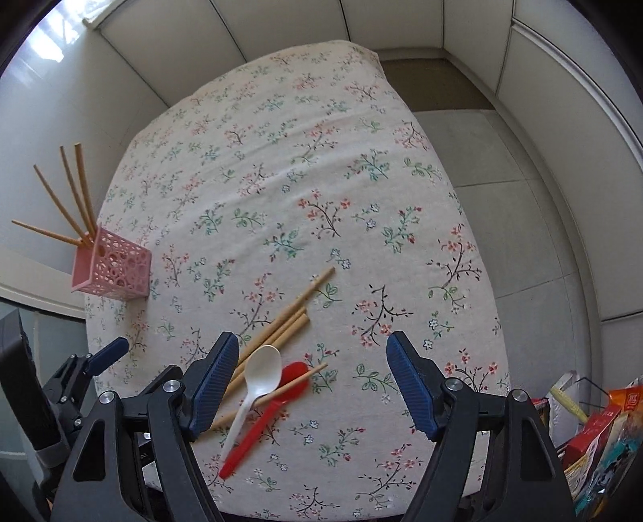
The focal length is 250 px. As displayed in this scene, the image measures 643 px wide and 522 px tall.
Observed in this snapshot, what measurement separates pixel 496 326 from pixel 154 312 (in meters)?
0.396

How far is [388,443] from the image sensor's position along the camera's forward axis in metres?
0.179

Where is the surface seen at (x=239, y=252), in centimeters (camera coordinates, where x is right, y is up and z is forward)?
(-8.3, 2.0, 26.4)

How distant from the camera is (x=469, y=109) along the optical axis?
1.937 ft

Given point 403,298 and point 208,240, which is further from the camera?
point 208,240

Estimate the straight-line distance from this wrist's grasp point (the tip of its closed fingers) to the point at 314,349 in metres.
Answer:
0.097

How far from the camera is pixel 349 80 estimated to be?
0.300m

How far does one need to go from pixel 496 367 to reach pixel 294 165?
0.311m

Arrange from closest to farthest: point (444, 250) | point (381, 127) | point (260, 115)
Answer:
1. point (444, 250)
2. point (381, 127)
3. point (260, 115)

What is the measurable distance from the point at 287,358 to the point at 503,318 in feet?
1.678

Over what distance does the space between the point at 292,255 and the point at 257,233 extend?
0.051m

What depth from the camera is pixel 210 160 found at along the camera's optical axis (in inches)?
12.86

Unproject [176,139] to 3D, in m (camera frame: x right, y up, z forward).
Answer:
(-0.271, 0.259, 0.377)

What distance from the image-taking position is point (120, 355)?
0.605 feet

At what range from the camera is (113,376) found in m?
0.272

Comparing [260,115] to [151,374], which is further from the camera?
[260,115]

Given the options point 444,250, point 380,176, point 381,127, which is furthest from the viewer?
point 381,127

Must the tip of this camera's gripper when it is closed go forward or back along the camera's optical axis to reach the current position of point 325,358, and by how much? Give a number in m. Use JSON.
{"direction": "forward", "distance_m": 0.086}

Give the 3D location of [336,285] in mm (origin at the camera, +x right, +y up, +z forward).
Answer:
(21, -14, 229)

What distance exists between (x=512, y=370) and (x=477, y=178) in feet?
1.663

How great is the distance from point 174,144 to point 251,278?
34.5cm

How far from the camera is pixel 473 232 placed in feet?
1.659

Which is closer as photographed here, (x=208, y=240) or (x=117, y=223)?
(x=208, y=240)

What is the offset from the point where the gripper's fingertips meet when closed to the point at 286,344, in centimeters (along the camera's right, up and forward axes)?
(-2.8, -3.3, 9.8)

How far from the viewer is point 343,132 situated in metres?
0.277

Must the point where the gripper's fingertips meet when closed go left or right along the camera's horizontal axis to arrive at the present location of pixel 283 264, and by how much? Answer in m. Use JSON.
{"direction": "left", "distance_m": 0.033}

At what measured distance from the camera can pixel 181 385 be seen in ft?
0.235
